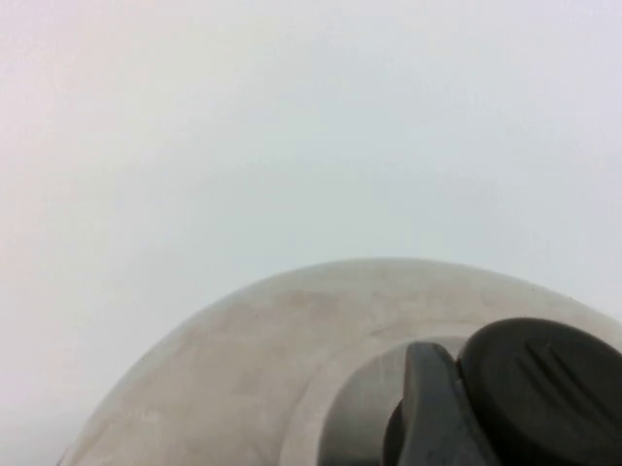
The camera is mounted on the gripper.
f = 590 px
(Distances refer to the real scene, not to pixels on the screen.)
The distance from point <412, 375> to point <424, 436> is 22 mm.
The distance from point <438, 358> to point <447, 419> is 21 mm.
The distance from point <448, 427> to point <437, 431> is 2 mm.
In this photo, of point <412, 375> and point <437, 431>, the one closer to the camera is point <437, 431>.
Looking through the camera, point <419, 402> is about 87 mm away.
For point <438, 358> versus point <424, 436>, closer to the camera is point <424, 436>.
